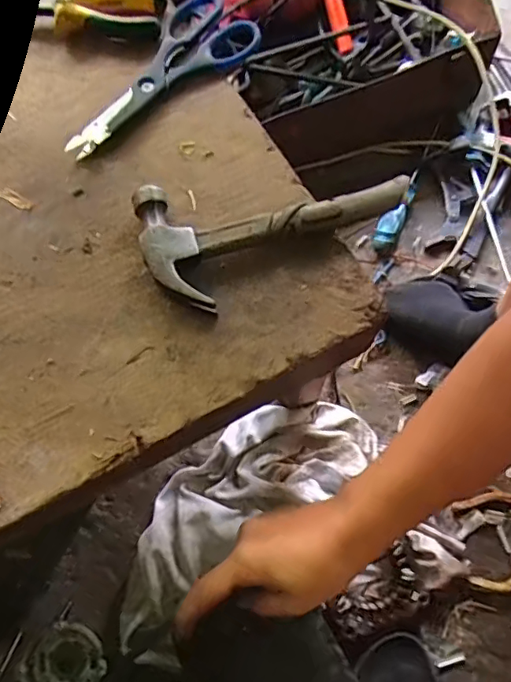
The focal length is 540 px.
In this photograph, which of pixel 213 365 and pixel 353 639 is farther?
pixel 353 639

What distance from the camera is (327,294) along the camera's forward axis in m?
0.405

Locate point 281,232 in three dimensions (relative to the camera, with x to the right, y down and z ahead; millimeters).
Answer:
(19, -80, 406)

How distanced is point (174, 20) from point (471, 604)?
27.05 inches

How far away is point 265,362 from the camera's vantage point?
38.8cm

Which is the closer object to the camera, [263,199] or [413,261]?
[263,199]

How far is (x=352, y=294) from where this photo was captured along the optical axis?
40.5cm

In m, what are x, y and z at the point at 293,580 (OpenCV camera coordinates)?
(0.026, 0.164, 0.371)

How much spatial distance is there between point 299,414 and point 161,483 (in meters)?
0.193

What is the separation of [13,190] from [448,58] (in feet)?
2.015

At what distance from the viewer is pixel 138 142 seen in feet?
1.499

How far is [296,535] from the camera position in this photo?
0.376 m

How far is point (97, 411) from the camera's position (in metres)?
0.375

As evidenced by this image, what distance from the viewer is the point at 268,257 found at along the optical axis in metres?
0.413

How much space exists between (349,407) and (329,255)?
0.338m

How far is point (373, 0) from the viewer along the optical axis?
29.94 inches

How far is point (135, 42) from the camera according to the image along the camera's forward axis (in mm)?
488

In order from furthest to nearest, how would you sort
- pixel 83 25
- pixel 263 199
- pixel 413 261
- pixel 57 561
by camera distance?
pixel 413 261
pixel 57 561
pixel 83 25
pixel 263 199

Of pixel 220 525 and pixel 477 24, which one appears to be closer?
pixel 220 525

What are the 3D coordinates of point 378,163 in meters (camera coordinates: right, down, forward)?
(0.190, -0.274, 0.848)

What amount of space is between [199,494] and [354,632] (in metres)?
0.226

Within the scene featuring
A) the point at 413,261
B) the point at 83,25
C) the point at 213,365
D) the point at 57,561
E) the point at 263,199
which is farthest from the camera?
the point at 413,261

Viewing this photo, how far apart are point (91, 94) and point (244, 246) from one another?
0.678 feet
